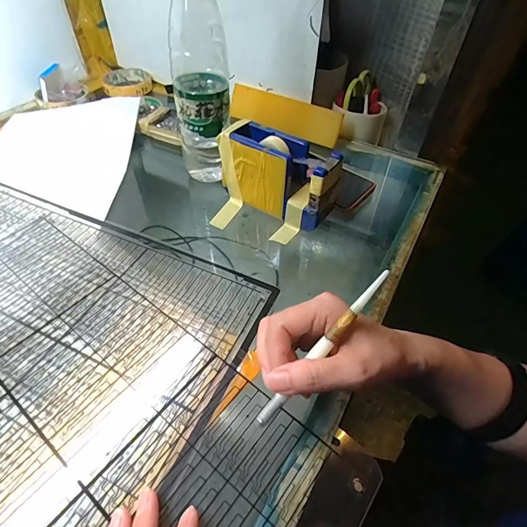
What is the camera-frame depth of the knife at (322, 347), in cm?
24.0
